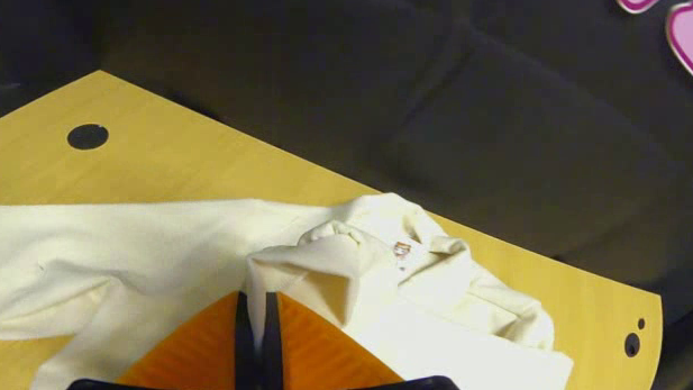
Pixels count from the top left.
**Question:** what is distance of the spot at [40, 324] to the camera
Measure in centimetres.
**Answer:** 20.7 cm

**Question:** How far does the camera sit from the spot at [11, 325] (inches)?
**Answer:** 7.5 in

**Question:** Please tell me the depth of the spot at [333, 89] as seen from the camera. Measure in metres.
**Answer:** 0.367 m

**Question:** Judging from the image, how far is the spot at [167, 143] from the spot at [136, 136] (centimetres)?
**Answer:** 4.4 cm

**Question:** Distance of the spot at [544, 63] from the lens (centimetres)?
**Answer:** 28.1 cm

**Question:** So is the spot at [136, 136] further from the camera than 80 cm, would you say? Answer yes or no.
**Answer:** no

